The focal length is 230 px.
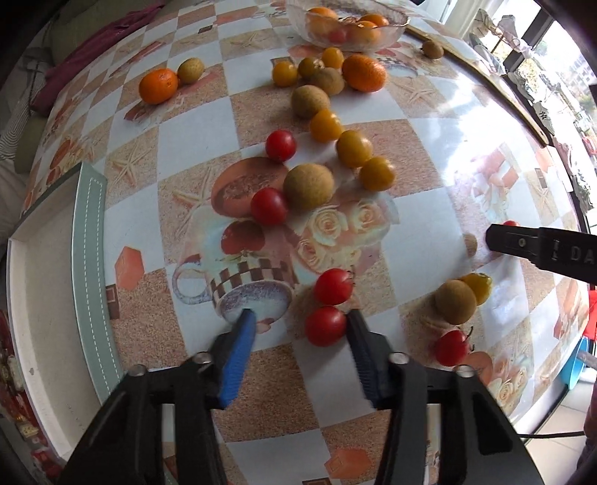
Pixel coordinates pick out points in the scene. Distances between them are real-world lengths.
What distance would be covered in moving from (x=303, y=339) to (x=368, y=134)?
0.144m

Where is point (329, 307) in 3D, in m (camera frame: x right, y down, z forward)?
(0.015, 0.027, 0.115)

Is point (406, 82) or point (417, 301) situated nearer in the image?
point (417, 301)

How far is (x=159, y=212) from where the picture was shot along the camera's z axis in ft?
0.447

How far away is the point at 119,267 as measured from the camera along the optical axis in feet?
0.428

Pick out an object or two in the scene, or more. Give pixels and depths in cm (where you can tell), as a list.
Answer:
- glass bowl [388,36]
- red tomato [324,327]: 10.9 cm

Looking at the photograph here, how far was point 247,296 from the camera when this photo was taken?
128 millimetres

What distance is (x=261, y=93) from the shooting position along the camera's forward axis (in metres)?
0.152

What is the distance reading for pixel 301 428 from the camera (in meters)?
0.115

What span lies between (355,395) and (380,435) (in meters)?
0.041

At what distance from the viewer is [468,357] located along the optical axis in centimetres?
12.0

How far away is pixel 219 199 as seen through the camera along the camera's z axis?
137 mm

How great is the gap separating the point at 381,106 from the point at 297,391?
0.702 ft

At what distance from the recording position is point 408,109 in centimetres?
15.0

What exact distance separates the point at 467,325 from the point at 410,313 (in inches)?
1.99

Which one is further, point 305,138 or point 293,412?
point 305,138

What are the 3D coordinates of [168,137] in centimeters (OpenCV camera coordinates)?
(-10.7, -9.5, 14.6)

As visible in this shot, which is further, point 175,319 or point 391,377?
point 175,319
